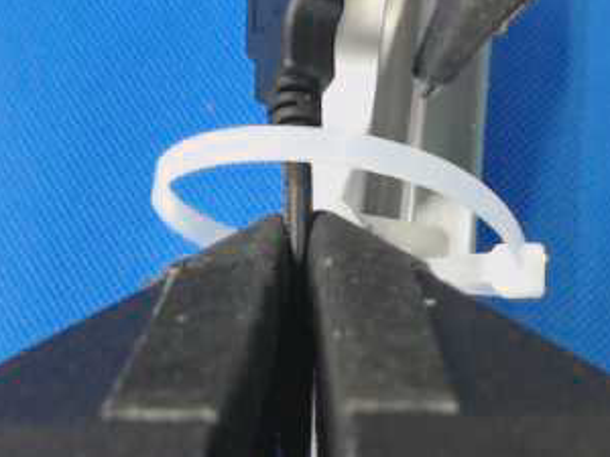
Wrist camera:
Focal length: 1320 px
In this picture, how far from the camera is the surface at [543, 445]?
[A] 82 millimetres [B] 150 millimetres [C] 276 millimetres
[A] 82 millimetres
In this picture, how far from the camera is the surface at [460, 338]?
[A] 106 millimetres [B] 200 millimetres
[A] 106 millimetres
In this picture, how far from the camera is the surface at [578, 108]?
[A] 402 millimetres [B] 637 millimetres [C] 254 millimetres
[C] 254 millimetres
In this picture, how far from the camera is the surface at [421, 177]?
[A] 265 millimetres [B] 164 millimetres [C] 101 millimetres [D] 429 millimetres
[B] 164 millimetres
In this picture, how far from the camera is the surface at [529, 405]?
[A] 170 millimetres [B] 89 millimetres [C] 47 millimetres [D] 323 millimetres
[B] 89 millimetres
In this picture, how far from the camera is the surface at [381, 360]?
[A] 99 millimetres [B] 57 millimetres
[A] 99 millimetres
